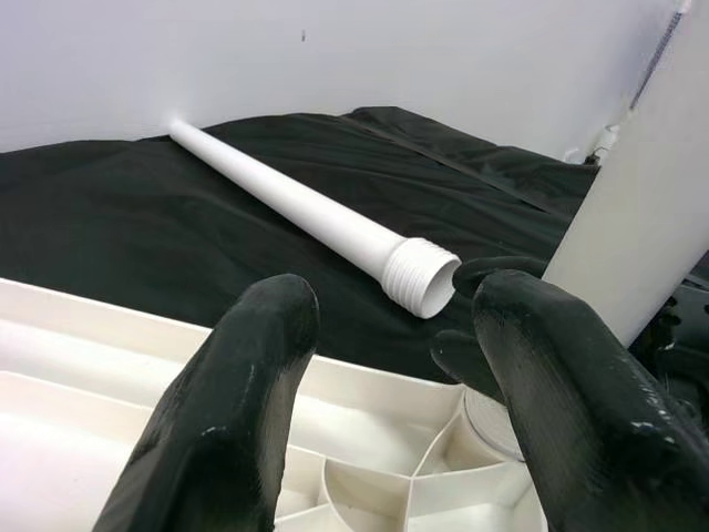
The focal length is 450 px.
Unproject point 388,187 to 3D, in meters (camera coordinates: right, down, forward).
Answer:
(0.039, -0.095, 0.513)

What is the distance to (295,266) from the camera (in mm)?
373

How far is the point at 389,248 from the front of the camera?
33.6cm

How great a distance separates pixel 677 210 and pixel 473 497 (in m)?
0.16

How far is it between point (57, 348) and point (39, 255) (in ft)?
0.37

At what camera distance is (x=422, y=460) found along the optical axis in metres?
0.23

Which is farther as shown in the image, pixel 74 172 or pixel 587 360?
pixel 74 172

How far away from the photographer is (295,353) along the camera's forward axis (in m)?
0.08

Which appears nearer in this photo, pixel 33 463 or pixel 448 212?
pixel 33 463

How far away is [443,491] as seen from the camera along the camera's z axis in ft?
0.68

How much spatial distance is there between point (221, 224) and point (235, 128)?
251mm

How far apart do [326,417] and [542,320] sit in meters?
0.20

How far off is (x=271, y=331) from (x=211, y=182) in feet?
1.44

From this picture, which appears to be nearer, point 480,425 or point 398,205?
point 480,425

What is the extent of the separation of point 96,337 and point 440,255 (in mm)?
229

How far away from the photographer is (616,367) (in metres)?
0.06

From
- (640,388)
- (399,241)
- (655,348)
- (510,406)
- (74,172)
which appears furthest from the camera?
(74,172)

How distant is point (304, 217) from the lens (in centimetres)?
39.1

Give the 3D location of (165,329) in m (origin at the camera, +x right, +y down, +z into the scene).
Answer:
(-0.111, 0.034, 0.265)

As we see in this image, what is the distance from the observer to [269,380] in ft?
0.21

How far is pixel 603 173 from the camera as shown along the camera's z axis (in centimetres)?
15.3

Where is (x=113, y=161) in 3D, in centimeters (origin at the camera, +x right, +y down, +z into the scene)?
(-26.4, -12.1, 49.0)

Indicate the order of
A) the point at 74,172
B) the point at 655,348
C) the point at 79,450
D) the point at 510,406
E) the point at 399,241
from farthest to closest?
1. the point at 74,172
2. the point at 399,241
3. the point at 79,450
4. the point at 655,348
5. the point at 510,406
